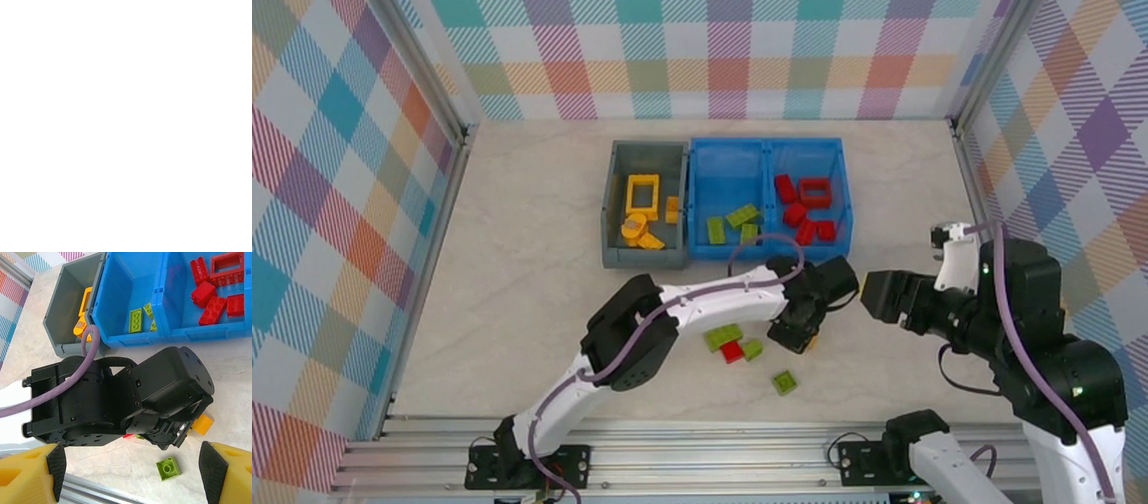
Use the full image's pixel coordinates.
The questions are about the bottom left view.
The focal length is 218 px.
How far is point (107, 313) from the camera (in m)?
0.500
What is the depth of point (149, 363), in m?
0.209
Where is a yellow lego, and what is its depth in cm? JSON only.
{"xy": [204, 424], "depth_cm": 37.4}
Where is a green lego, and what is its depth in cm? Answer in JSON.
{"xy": [169, 467], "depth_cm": 37.6}
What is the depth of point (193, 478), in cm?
36.8
